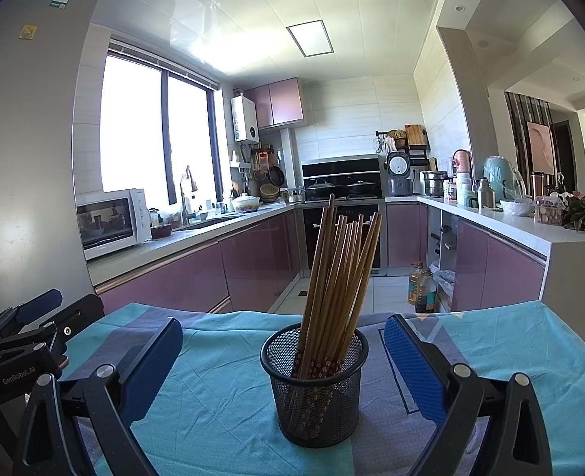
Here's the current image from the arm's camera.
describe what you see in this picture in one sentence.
a robot gripper with blue-padded fingers is facing a black mesh cup full of thin brown sticks on a teal and grey cloth, with a kitchen with purple cabinets behind it.
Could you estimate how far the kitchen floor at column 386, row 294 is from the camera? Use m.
2.03
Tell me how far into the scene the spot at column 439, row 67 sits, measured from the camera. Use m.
1.45
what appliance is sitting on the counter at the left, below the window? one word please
microwave
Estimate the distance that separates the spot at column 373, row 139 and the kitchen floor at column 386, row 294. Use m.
1.75
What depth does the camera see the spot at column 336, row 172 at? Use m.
2.72
